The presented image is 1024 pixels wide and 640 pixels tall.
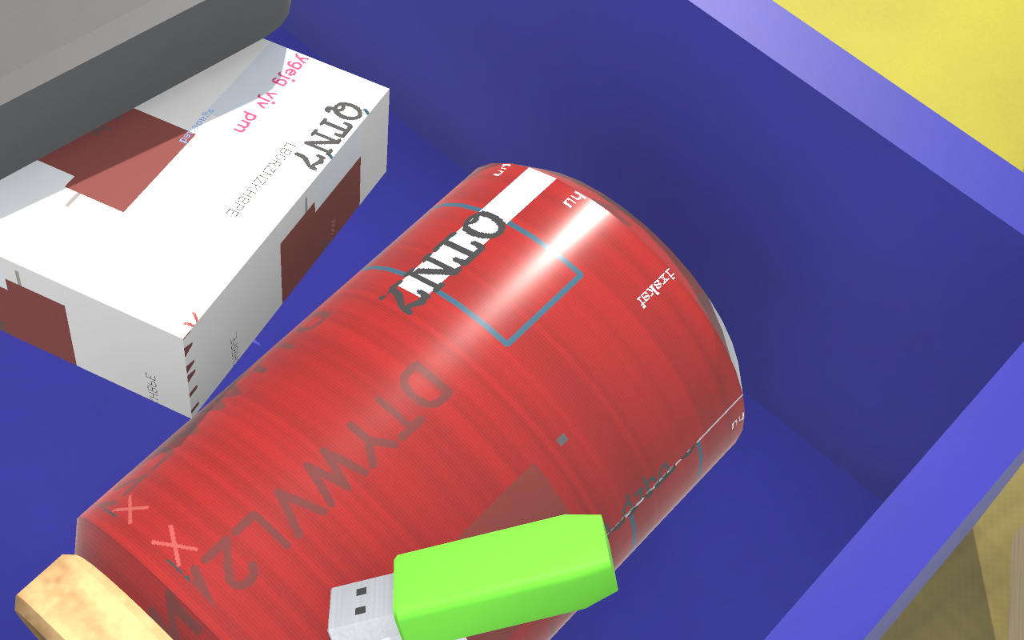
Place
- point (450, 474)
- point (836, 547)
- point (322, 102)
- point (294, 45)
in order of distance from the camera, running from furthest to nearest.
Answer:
1. point (294, 45)
2. point (836, 547)
3. point (322, 102)
4. point (450, 474)

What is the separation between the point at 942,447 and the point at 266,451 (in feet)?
0.392

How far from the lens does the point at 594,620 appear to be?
35.4cm

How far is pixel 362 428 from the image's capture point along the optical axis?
11.20 inches

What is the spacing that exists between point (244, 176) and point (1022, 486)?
0.200 meters

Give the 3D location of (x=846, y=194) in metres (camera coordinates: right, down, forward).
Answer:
(0.064, -0.024, 0.297)

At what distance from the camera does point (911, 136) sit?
277 mm

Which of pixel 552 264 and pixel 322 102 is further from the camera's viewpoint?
pixel 322 102

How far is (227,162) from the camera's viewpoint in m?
0.316

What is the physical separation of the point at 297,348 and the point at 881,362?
0.123 m

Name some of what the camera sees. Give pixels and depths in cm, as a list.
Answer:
- plug (481, 583): 25.7 cm

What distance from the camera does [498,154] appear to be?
0.391 m

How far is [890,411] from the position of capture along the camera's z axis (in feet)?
1.112

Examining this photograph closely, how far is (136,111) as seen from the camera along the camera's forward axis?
1.062ft

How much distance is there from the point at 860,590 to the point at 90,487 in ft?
0.660

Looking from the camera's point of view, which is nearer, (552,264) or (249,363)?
(552,264)

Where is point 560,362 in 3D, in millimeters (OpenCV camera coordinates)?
(9, 8, 295)

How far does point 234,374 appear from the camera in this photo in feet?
1.253
